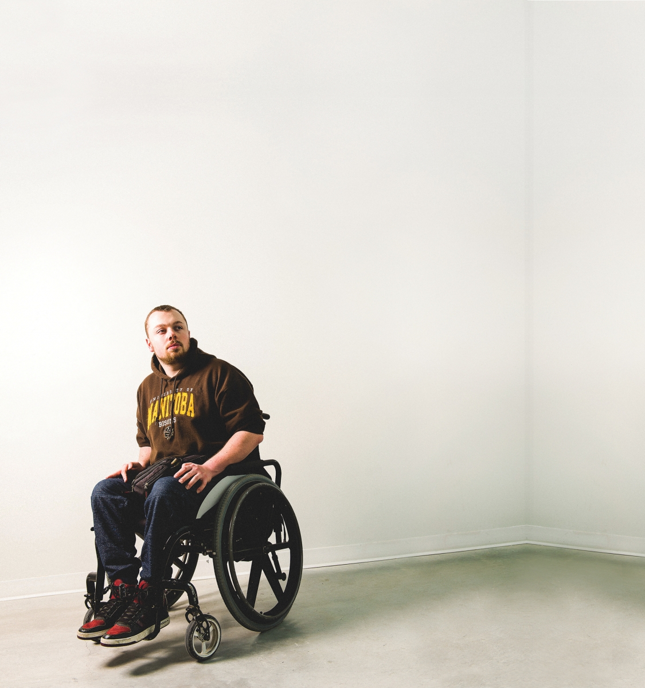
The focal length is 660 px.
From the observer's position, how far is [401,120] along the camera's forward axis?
3.51 metres

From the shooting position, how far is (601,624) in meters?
2.38

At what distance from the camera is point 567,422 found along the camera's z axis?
352cm

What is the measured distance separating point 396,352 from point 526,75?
69.0 inches

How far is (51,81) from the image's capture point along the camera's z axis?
304cm

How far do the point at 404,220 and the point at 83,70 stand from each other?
1722 mm

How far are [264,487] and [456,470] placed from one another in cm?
155

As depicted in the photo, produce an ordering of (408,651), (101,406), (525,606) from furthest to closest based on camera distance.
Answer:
(101,406), (525,606), (408,651)

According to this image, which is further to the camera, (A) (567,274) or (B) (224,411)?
(A) (567,274)

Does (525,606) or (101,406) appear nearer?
(525,606)

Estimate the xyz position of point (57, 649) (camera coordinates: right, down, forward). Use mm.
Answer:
(-920, 1062, 2289)

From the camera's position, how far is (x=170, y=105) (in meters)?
3.19

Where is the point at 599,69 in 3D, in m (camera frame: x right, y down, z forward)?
(1.44, -1.43, 3.43)

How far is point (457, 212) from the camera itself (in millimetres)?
3578

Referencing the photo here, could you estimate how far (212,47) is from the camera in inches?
128

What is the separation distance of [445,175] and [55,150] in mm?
1971

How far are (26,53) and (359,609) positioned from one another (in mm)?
2838

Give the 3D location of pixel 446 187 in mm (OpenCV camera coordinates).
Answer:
(673, -845, 3566)

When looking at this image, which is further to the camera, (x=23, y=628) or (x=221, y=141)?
(x=221, y=141)

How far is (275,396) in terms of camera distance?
328 centimetres

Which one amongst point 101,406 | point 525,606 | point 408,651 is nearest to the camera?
point 408,651

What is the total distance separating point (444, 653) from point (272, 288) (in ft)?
6.04

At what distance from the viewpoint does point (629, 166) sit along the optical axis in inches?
130
